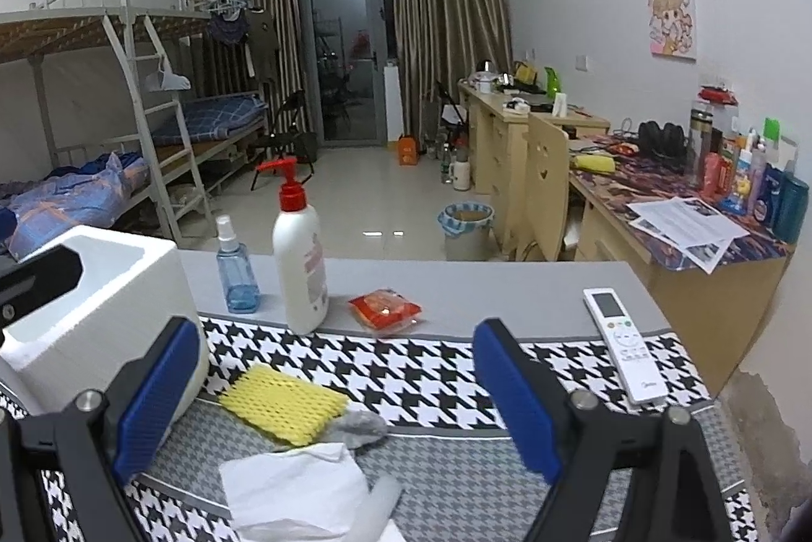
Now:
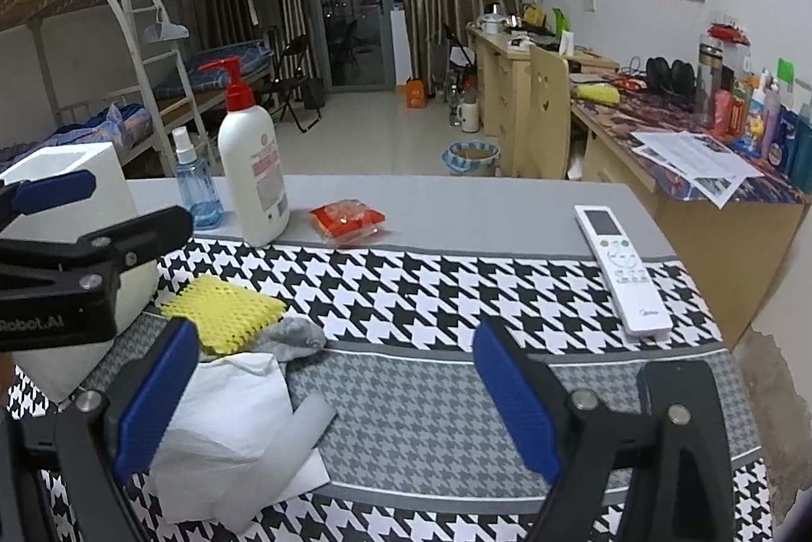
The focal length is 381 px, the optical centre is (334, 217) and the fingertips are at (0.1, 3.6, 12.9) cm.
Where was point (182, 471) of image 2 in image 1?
out of view
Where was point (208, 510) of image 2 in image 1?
out of view
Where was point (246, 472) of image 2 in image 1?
out of view
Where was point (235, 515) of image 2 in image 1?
out of view
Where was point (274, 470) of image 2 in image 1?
[360, 541]
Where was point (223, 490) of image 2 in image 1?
out of view
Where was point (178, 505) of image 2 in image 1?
out of view
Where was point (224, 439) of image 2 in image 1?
[314, 520]
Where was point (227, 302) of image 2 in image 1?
[292, 395]
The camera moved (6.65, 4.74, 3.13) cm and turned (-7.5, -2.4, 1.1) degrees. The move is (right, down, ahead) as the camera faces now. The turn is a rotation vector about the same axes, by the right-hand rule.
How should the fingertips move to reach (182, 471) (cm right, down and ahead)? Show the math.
Same point in image 1: out of view, so can't triangulate
Estimated depth ~ 18.0 cm
Right of the camera ~ -9.3 cm
Down from the camera ~ 15.4 cm
Offset = (right, down, depth) - fingertips = (-9.3, 15.4, 18.0) - (0.1, 3.6, 12.9) = (-9.4, 11.8, 5.1) cm
Would the fingertips close on that exact spot? no
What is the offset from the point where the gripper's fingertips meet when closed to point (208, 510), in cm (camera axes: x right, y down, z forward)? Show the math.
Same point in image 1: out of view, so can't triangulate
Estimated depth ~ 16.5 cm
Right of the camera ~ -7.4 cm
Down from the camera ~ 17.2 cm
Offset = (right, down, depth) - fingertips = (-7.4, 17.2, 16.5) - (0.1, 3.6, 12.9) = (-7.5, 13.6, 3.6) cm
Would the fingertips close on that exact spot? no
